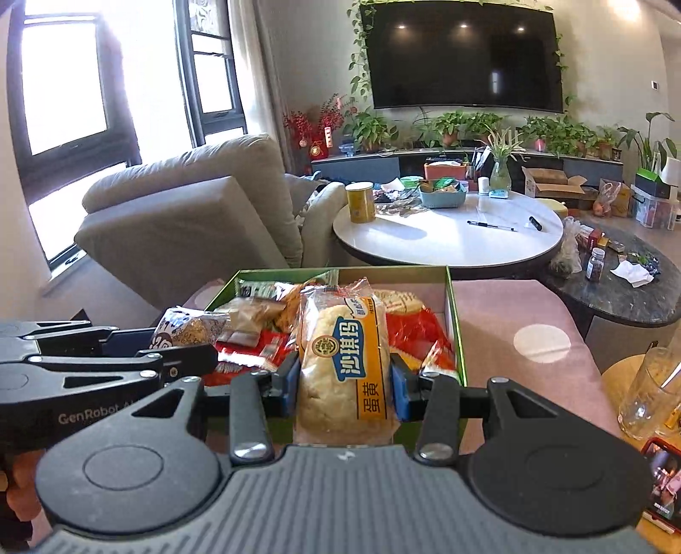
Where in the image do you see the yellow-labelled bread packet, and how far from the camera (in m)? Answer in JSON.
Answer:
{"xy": [344, 362], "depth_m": 0.121}

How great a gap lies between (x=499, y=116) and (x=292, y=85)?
5.478 ft

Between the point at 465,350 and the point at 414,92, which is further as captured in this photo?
the point at 414,92

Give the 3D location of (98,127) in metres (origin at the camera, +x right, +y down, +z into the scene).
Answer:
(-1.084, -0.688, 0.950)

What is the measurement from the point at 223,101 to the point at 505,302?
229.8 centimetres

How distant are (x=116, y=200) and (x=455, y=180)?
1.085 metres

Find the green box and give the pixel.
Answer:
[450,307]

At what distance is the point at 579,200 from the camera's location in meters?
1.791

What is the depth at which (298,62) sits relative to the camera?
6.765ft

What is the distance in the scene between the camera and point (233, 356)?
0.278 m

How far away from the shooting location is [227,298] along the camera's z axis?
382 millimetres

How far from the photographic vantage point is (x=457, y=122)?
2.003 meters

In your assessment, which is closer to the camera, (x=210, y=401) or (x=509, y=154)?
(x=210, y=401)

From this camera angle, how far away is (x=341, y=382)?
0.380 feet

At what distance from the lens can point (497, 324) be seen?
1.139ft

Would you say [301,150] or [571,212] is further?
[301,150]

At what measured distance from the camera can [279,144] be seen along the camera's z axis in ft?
7.224

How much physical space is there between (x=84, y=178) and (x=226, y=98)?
1.384 metres

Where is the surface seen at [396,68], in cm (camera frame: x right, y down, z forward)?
(39.5, -162.2, 196.7)
